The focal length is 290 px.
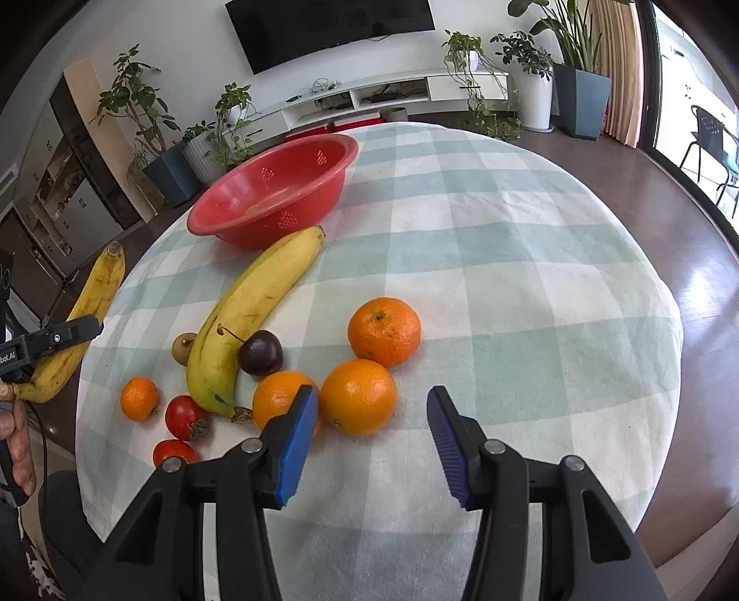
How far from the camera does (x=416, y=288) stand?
0.609 ft

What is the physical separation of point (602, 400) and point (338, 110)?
85.88 inches

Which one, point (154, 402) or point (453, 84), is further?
point (453, 84)

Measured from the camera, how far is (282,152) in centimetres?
31.0

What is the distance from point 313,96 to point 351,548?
2145 millimetres

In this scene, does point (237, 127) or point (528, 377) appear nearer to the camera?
point (528, 377)

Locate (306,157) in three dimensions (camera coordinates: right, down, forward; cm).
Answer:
(-8.1, -20.6, 30.9)

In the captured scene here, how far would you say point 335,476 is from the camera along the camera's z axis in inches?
5.04

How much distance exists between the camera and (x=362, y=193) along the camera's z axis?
28.2cm

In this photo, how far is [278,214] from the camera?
21.2 centimetres

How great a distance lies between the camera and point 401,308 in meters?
0.147

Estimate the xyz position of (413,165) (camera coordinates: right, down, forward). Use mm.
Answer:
(51, -185, 298)

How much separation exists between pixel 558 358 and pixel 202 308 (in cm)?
28.7

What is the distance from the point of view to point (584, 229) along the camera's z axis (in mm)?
181

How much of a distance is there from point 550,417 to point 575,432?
1.7 cm

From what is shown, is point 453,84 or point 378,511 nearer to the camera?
point 378,511

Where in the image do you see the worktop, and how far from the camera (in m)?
(508, 259), 0.181 m

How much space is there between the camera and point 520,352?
141 millimetres

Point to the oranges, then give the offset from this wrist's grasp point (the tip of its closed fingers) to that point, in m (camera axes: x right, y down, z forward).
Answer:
(358, 401), offset (-0.006, -0.001, -0.008)
